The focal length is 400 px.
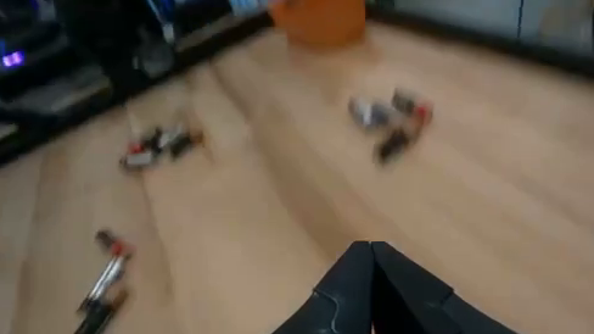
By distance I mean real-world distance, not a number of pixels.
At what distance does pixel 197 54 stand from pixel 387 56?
1.172ft

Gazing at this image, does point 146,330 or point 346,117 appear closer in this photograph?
point 146,330

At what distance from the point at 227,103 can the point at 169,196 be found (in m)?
0.176

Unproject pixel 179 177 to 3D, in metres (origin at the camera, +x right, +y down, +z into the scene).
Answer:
(-0.125, 0.012, 0.438)

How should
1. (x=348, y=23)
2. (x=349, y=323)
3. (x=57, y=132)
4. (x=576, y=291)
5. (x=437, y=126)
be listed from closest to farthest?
(x=349, y=323)
(x=576, y=291)
(x=437, y=126)
(x=348, y=23)
(x=57, y=132)

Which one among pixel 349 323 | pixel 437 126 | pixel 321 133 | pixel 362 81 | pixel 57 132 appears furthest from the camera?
pixel 57 132

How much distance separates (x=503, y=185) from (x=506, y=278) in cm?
7.9

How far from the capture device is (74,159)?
22.66 inches

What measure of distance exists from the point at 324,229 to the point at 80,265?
9.42 inches

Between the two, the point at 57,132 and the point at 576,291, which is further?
the point at 57,132

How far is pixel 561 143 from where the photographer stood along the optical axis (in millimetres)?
286

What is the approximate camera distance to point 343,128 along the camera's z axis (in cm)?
40.3

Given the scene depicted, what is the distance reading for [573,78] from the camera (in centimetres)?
33.8

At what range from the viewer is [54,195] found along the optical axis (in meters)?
0.508

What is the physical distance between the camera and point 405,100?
382mm

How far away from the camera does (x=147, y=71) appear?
683 mm

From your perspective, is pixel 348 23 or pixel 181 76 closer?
pixel 348 23

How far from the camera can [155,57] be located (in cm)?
69.0

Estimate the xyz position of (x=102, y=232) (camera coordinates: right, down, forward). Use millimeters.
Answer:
(-183, 62, 387)

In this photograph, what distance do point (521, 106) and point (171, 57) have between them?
1.839ft

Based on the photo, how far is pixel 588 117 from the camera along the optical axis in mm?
297

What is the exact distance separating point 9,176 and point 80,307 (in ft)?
1.291

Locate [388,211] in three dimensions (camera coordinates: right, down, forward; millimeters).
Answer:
(71, 34, 296)
